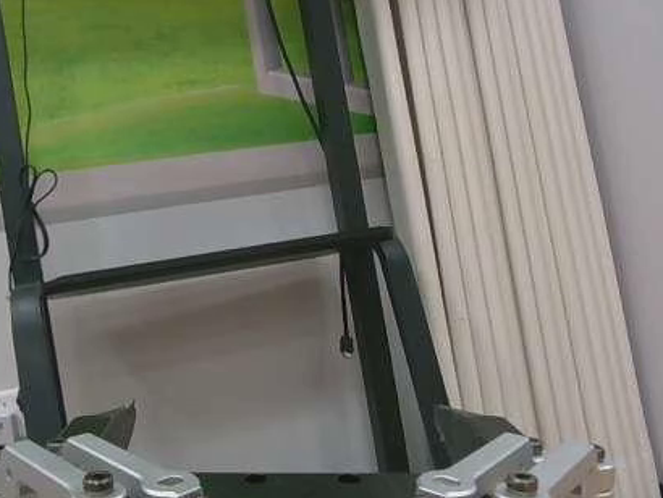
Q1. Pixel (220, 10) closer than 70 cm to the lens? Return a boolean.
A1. false

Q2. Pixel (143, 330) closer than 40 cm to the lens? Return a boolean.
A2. false

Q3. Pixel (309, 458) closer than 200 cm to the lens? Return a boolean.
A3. true

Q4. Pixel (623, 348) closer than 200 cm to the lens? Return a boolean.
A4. true

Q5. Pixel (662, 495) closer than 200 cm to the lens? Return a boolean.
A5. true

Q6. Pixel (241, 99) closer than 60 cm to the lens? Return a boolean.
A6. false

